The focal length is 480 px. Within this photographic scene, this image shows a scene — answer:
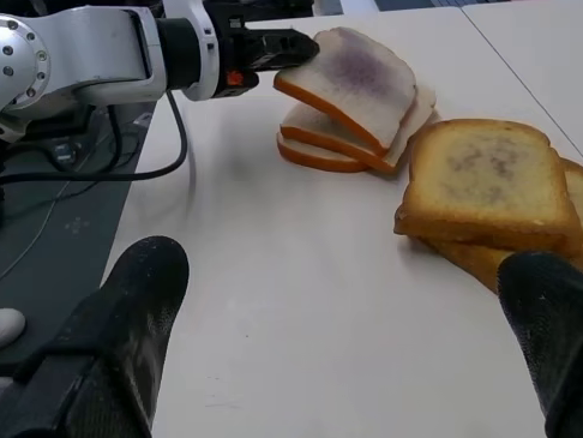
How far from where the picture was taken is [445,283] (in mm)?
306

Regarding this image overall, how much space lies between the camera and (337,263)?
1.061 ft

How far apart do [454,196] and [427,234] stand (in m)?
0.032

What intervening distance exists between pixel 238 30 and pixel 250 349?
219 millimetres

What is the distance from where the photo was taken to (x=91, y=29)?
28.6 cm

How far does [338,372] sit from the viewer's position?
260mm

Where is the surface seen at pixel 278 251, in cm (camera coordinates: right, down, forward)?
(-0.9, 2.3, 33.5)

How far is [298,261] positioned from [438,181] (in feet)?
0.363

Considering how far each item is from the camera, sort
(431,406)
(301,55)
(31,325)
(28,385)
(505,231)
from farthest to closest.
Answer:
1. (31,325)
2. (301,55)
3. (505,231)
4. (431,406)
5. (28,385)

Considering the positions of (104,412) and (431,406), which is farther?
(431,406)

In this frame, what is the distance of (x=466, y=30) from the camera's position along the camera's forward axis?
1.918 ft

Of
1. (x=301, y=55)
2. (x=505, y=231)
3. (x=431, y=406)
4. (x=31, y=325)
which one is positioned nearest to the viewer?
(x=431, y=406)

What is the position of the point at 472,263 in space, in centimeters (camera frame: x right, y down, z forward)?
(11.7, 2.9, 30.4)

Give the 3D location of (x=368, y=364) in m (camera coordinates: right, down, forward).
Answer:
(0.044, 0.082, 0.263)

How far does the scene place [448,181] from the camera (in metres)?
0.324

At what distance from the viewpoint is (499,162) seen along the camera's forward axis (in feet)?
1.103

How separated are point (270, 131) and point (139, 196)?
0.443 ft

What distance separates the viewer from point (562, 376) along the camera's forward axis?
7.6cm

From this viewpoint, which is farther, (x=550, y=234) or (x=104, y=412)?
(x=550, y=234)

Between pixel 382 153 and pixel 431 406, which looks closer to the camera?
pixel 431 406

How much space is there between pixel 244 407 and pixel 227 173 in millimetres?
210

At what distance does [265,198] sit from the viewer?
377 mm

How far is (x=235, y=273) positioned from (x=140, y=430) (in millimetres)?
246
